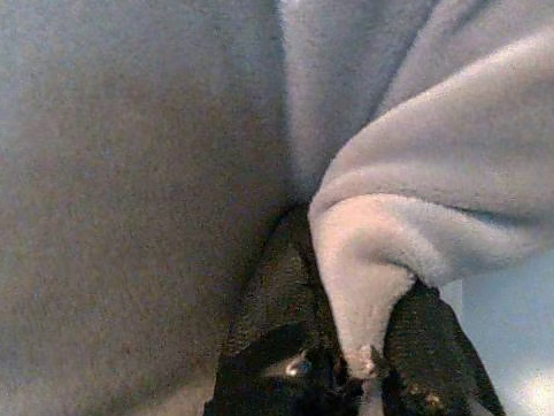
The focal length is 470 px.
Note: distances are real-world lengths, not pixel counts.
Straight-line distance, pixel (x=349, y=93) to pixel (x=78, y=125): 4.2 centimetres.
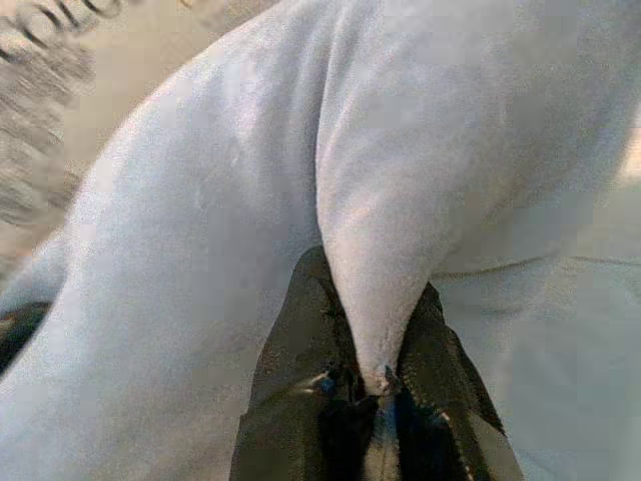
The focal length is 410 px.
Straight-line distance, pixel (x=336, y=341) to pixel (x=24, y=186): 64.8 centimetres.
